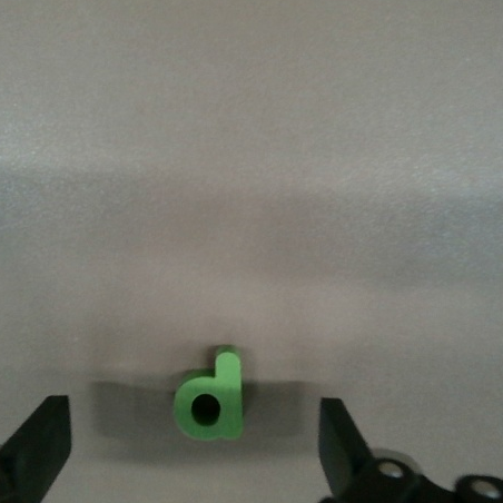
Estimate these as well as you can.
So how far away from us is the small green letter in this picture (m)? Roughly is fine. 0.16 m
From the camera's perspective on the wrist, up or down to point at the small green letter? up
